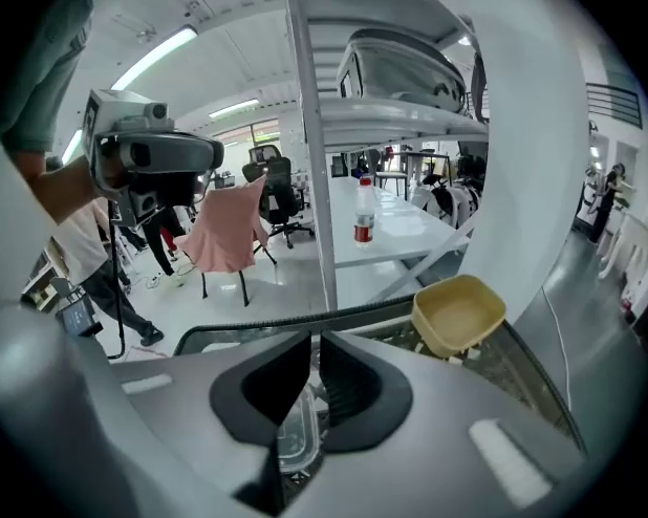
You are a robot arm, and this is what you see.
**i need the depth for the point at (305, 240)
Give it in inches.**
It's roughly 82.0in from the lens.

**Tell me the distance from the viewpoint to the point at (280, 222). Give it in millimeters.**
Estimated at 1833mm.

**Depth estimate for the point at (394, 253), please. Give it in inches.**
About 19.1in.

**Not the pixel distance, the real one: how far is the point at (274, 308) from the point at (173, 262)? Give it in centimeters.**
About 212.9cm apart.

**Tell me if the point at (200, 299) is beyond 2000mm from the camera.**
No

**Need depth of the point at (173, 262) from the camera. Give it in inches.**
Around 76.3in.

